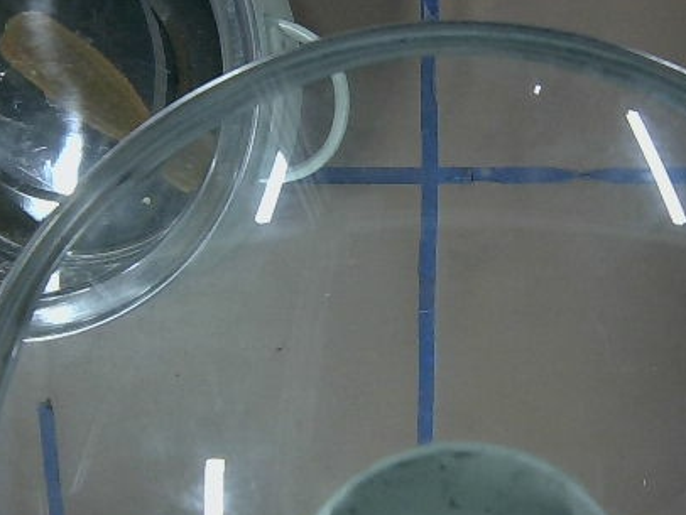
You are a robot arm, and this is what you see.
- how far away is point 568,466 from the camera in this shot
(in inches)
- 19.5 in.
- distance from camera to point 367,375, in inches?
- 19.5 in.
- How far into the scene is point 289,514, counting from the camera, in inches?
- 19.4 in.
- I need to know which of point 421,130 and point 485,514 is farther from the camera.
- Point 421,130.
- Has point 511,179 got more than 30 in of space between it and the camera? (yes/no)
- No.
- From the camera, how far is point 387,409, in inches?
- 19.6 in.
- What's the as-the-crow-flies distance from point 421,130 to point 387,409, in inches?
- 6.9 in.
